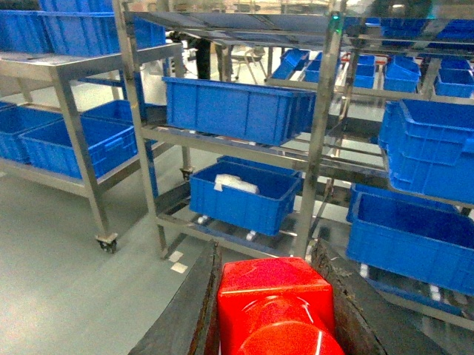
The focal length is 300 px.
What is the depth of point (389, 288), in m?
1.008
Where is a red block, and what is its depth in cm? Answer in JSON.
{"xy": [275, 301], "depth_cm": 7.7}
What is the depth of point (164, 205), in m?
1.363
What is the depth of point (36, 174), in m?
1.413
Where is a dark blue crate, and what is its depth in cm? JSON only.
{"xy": [111, 140], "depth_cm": 137.8}
